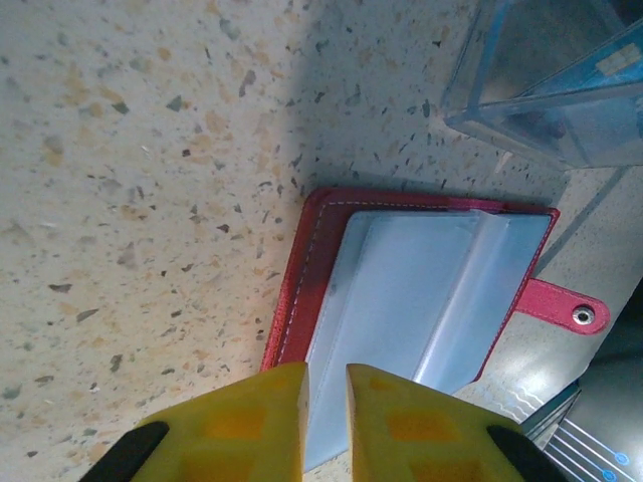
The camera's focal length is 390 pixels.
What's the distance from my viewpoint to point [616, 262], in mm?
369 millimeters.
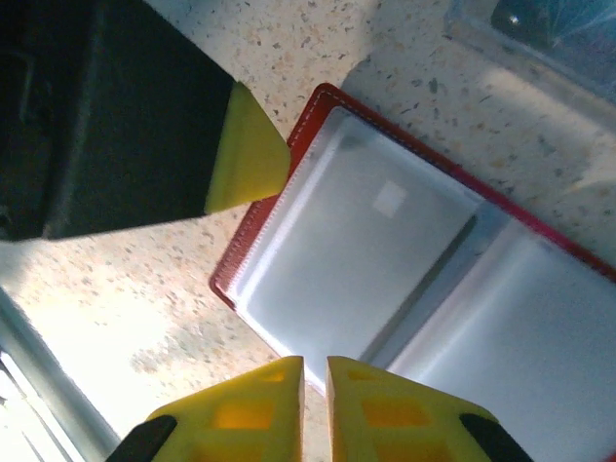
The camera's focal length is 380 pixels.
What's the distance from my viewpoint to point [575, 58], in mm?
111 millimeters.
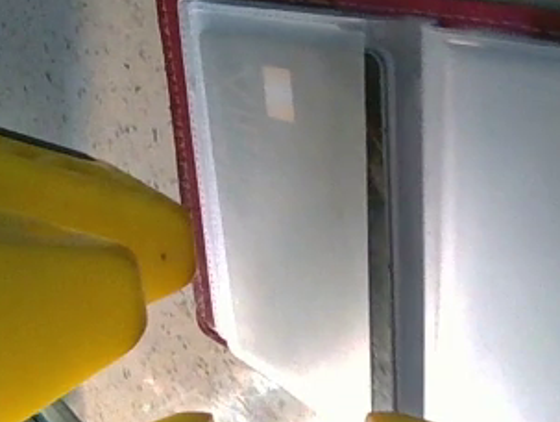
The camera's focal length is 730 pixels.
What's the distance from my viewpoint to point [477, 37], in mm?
109 millimeters.
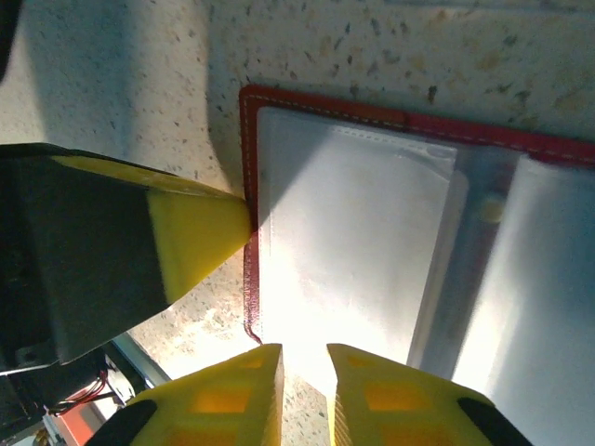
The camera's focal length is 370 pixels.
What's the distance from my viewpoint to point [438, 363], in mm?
102 millimeters.
